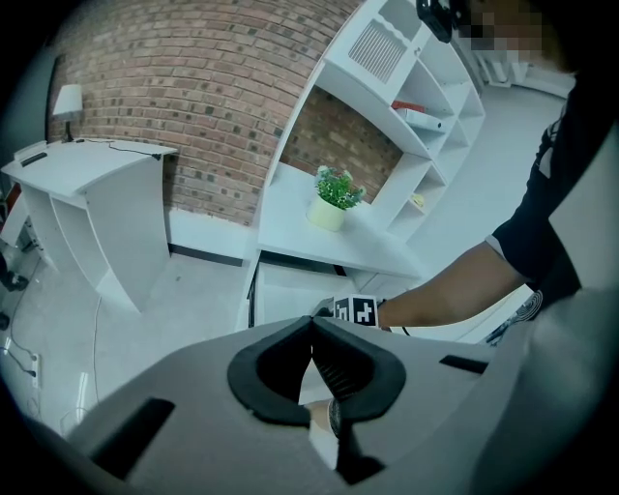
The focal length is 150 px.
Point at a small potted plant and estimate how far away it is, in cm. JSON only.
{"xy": [338, 194], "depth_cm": 41.7}
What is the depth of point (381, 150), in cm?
81.3
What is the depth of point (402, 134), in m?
0.56
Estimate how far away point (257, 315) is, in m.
0.28
